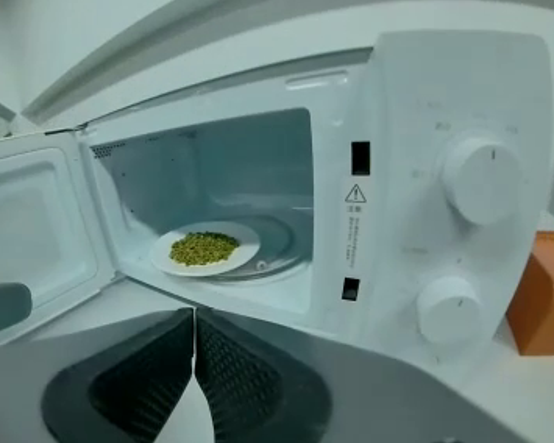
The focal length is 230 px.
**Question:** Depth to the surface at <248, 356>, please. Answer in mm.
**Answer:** 81

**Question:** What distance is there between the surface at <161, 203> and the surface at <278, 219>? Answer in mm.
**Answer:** 221

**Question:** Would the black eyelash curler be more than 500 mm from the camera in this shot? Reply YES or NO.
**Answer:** Not in view

